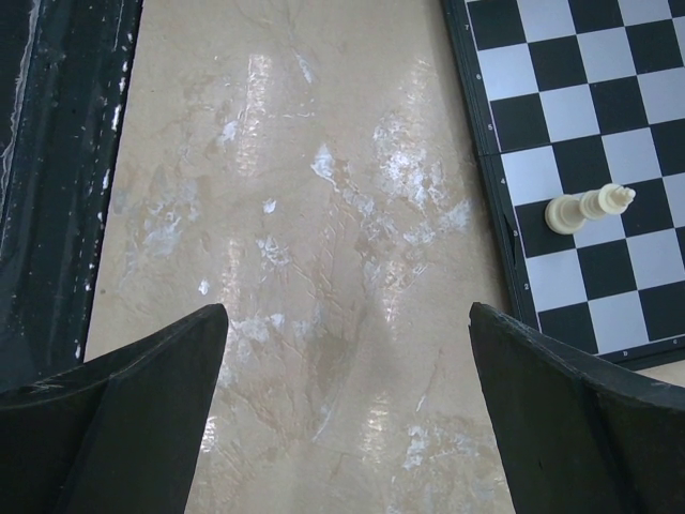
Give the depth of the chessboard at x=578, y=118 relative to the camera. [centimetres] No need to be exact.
~28 cm
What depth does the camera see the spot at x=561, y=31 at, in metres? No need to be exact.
~0.29 m
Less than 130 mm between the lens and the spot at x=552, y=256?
No
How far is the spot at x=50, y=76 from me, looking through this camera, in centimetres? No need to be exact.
~28 cm
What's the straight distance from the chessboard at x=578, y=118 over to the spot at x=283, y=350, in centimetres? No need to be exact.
~25 cm
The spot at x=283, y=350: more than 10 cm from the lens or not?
Yes
